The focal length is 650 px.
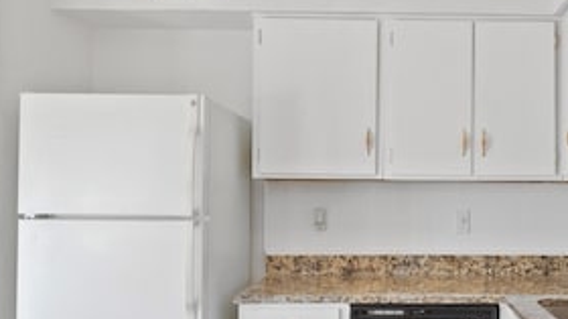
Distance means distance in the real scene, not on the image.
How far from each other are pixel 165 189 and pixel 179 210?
9cm

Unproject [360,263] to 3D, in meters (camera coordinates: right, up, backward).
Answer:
(0.40, -0.53, -3.31)

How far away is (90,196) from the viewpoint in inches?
103

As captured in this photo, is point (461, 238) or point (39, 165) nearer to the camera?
point (39, 165)

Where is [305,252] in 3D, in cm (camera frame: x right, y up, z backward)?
(12, -48, -336)

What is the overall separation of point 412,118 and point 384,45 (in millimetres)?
365

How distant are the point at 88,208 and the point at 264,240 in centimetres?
103

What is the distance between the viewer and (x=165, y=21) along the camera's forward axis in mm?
3431

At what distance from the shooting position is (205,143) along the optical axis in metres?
2.65

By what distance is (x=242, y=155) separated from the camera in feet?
10.6

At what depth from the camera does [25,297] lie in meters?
2.66

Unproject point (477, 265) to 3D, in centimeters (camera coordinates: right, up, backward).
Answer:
(100, -54, -323)

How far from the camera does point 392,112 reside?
3.03 meters

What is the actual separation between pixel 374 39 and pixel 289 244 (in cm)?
112

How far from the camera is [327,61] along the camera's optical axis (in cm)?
307

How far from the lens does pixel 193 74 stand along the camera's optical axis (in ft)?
11.7

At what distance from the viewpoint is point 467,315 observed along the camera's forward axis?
2614mm

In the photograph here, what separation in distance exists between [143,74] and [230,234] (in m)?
1.10

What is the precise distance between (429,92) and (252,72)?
86cm

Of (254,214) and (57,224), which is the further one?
(254,214)
